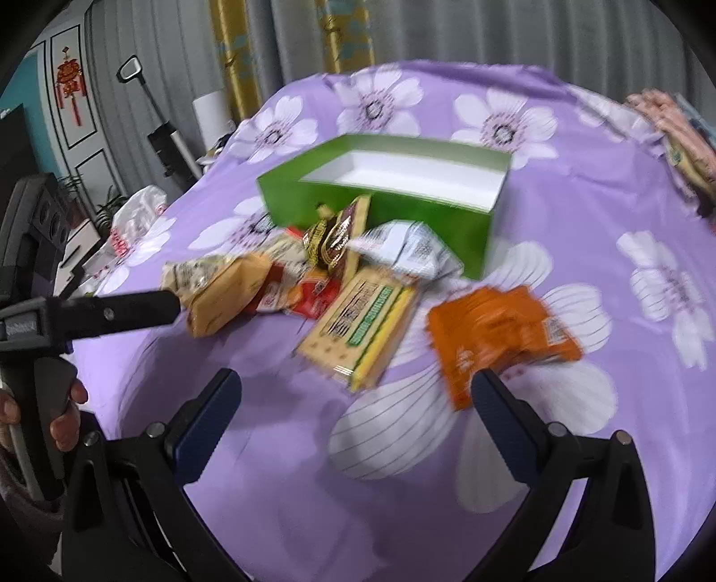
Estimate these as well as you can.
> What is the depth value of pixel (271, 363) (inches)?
Estimated at 7.6 in.
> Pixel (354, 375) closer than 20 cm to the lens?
yes
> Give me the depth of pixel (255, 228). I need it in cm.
Around 34.6 cm.
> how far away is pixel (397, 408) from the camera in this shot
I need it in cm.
Around 15.7 cm.
